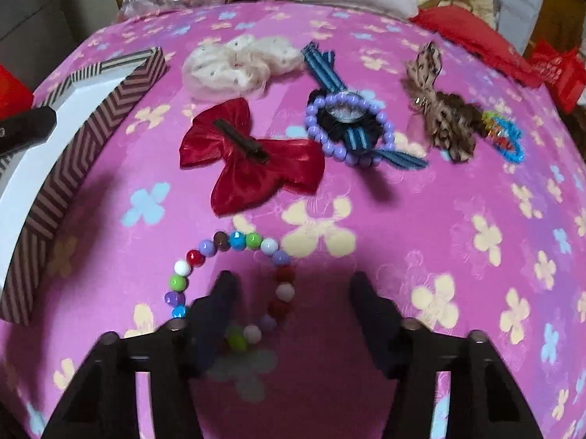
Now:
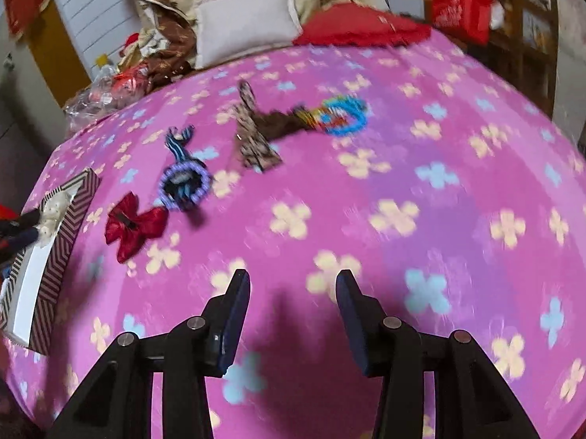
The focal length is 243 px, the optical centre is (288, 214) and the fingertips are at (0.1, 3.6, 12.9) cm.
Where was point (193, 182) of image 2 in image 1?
[367, 129]
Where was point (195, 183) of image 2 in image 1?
[372, 132]
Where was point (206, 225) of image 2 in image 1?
[395, 205]
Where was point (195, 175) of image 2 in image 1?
[371, 120]
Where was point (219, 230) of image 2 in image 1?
[416, 221]
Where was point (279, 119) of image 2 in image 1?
[468, 110]
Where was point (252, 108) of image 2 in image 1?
[435, 78]
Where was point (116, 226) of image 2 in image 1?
[212, 143]
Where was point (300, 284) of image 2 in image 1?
[496, 320]
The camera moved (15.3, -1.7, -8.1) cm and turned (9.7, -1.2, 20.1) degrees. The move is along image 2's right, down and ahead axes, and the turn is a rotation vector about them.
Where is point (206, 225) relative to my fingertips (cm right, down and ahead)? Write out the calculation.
Same point in image 1: (395, 205)
Lens distortion: small
With the camera's turn undone = (395, 205) rotated by (-9.7, 1.2, -20.1) degrees = (398, 208)
Parallax in x = 398 - 206 = 192 px
Pixels from centre = 398 - 288 = 110 px
Depth = (focal length * move right - pixels from centre * move ahead) / parallax = (243 * 15.3 - 110 * (-8.1)) / 192 = (3717.9 - (-891)) / 192 = 4608.9 / 192 = 24.0 cm
Right of the camera ~ -8.4 cm
Down from the camera ~ 1.1 cm
Offset = (right, down, depth) - fingertips = (-8.4, 1.1, 24.0) - (0.1, 3.6, 12.9) = (-8.5, -2.5, 11.1) cm
Would closing now pinch that exact spot? no
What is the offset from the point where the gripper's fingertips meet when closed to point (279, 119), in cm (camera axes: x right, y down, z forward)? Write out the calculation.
Same point in image 1: (468, 110)
Lens distortion: too large to triangulate
Depth ~ 27.6 cm
Right of the camera ~ -1.1 cm
Down from the camera ~ -11.4 cm
Offset = (right, down, depth) - fingertips = (-1.1, -11.4, 27.6) - (0.1, 3.6, 12.9) = (-1.2, -15.0, 14.7) cm
Would closing now pinch that exact spot? no
